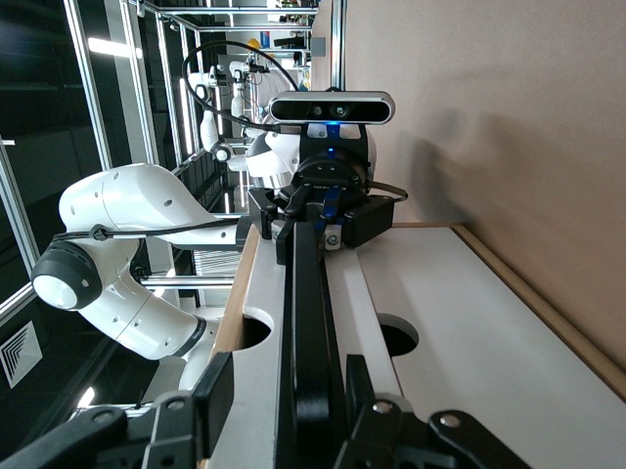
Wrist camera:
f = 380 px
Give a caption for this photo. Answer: A sideways wrist-camera view of a white robot arm with a mounted camera over a white table with round holes.
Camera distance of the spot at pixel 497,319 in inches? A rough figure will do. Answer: 9 in
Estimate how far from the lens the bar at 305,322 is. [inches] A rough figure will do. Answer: 7 in
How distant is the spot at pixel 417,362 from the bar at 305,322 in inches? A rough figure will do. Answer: 3 in
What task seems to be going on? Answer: No clear task is visible; robot arms are positioned at a white work surface.
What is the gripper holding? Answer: No held object is clearly visible
